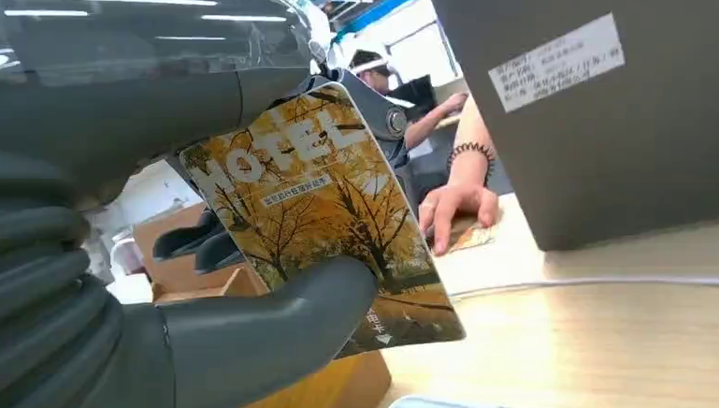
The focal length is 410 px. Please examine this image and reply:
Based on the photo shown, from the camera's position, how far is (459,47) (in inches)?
9.38

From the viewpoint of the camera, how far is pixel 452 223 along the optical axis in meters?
0.496

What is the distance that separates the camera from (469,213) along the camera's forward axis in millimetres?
489

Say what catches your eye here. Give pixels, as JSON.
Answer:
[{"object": "hotel card", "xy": [328, 218]}]

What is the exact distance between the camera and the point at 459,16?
229 mm
